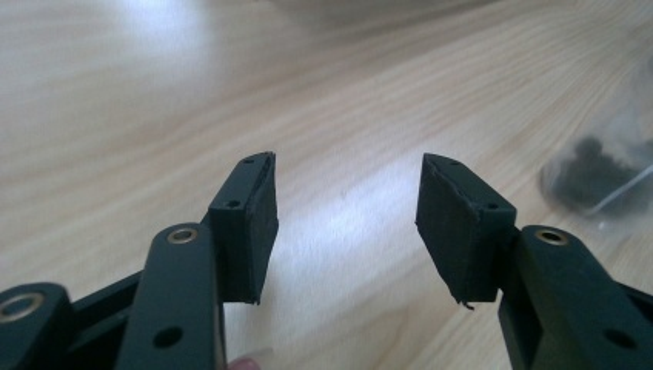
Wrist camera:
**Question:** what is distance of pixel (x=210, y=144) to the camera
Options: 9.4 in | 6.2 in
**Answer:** 6.2 in

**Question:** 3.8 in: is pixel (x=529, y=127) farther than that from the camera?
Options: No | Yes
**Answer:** Yes

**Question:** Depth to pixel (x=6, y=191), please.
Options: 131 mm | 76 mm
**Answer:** 131 mm

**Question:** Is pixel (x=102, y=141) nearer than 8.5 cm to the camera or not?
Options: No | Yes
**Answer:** No

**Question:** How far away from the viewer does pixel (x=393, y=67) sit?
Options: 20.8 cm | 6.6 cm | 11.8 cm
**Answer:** 20.8 cm

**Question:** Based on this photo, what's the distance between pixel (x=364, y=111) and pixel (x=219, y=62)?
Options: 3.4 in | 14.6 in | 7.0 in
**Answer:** 3.4 in

